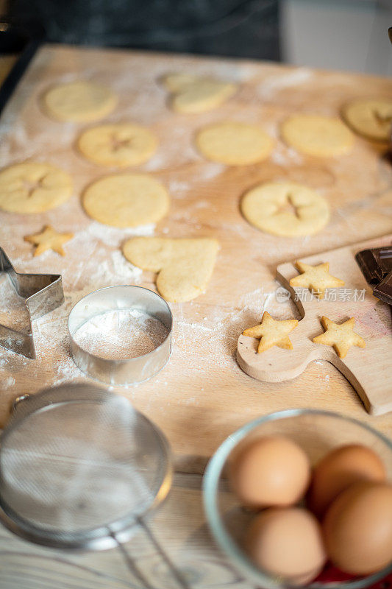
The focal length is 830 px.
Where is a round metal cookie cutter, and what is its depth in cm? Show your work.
Location: (120, 303)
Endpoints: (120, 286), (121, 383)
Apparent size = √((121 − 120)² + (383 − 286)²) = 97 px
Real size ≈ 7.1 cm
Distance = focal length × real size ÷ apparent size = 830 × 7.1 ÷ 97 = 60.8 cm
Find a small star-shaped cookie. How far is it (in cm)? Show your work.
Location: (272, 333)
Endpoints: (243, 334), (296, 325)
Apparent size = √((296 − 243)² + (334 − 325)²) = 54 px
Real size ≈ 3.9 cm
Distance = focal length × real size ÷ apparent size = 830 × 3.9 ÷ 54 = 59.9 cm
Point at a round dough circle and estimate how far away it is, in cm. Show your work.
Location: (281, 219)
Endpoints: (241, 203), (329, 215)
Apparent size = √((329 − 241)² + (215 − 203)²) = 89 px
Real size ≈ 7.7 cm
Distance = focal length × real size ÷ apparent size = 830 × 7.7 ÷ 89 = 71.8 cm
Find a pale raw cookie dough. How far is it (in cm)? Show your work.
Location: (175, 263)
Endpoints: (123, 249), (212, 273)
Apparent size = √((212 − 123)² + (273 − 249)²) = 92 px
Real size ≈ 7.4 cm
Distance = focal length × real size ÷ apparent size = 830 × 7.4 ÷ 92 = 66.8 cm
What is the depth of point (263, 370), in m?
0.585
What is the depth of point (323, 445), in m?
0.508
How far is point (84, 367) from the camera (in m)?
0.587
